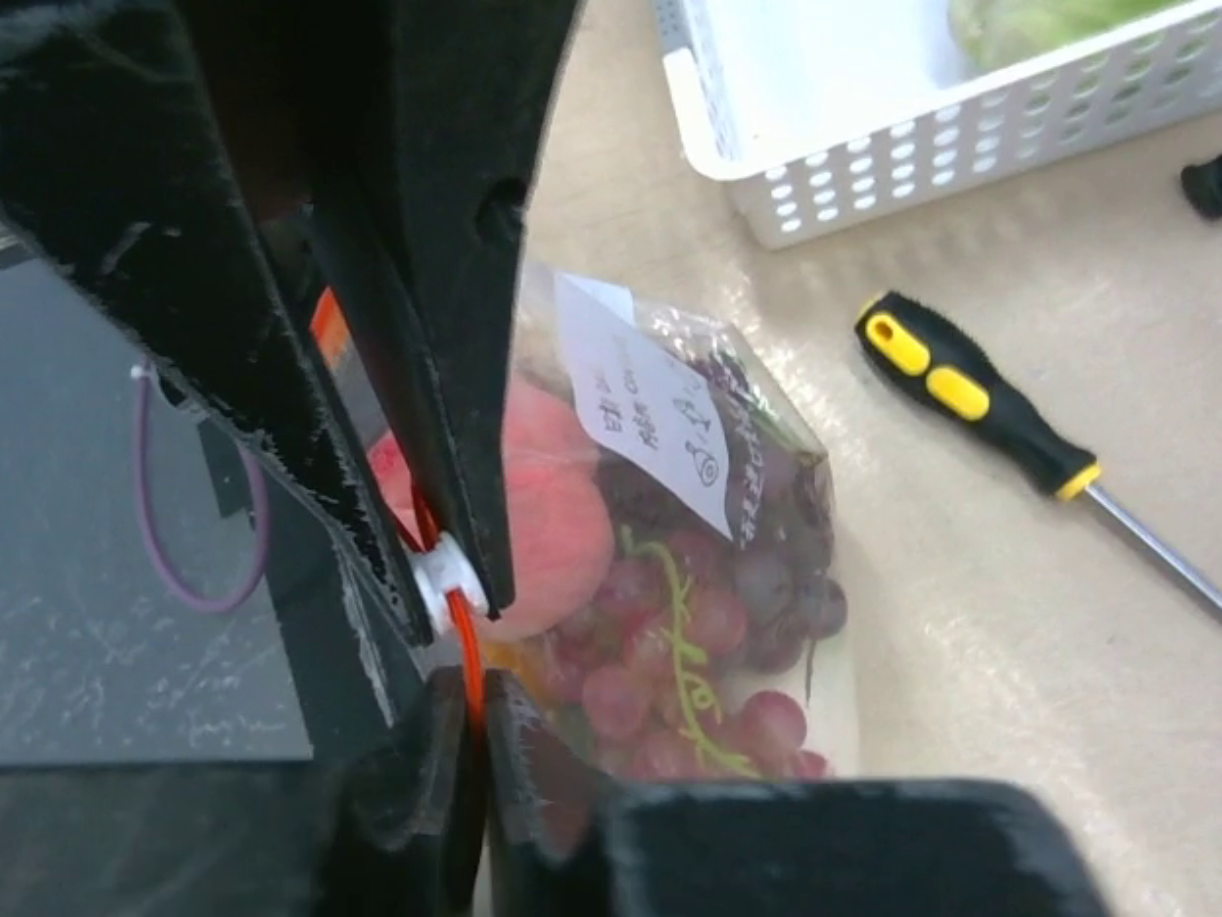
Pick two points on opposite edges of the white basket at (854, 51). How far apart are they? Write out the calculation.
True size ≈ 19.6 cm
Edge pixels: (678, 116), (1195, 116)
Apparent size = 1195 - 678 = 517 px
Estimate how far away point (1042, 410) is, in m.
0.32
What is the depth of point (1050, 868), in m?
0.03
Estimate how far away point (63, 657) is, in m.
0.52
